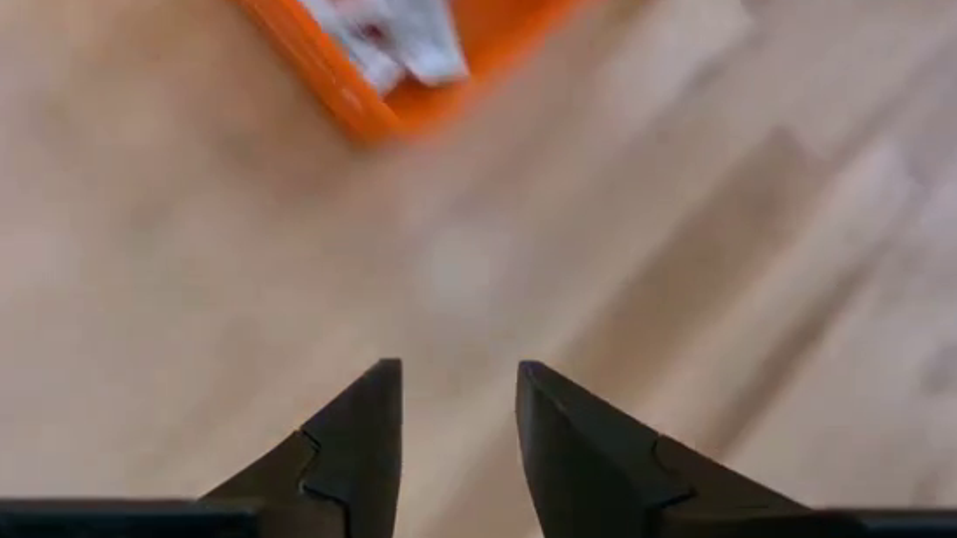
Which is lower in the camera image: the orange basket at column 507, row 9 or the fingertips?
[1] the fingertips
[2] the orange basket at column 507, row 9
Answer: [1] the fingertips
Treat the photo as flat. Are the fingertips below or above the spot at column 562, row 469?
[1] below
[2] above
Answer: [2] above
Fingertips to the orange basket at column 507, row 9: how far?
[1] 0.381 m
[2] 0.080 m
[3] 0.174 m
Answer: [3] 0.174 m
